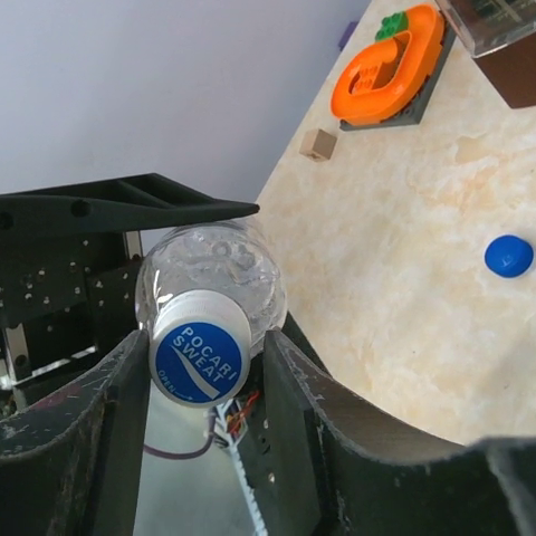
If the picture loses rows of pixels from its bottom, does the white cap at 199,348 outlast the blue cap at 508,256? No
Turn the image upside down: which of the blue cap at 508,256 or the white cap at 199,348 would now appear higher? The white cap
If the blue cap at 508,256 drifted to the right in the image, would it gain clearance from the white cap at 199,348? Yes
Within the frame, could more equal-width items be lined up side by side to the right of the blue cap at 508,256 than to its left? No
